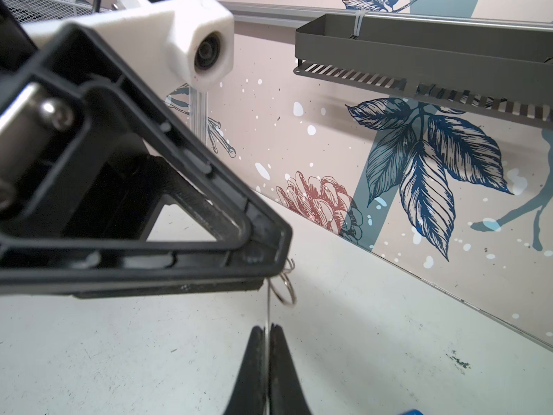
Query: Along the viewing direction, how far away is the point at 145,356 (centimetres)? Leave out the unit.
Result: 30.6
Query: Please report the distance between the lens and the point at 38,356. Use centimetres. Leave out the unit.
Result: 28.3
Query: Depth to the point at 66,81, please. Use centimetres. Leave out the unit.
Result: 5.5
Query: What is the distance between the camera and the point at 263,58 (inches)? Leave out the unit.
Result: 23.5
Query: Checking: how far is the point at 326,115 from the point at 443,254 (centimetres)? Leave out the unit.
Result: 38.8
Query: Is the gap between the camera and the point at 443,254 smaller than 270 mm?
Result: no
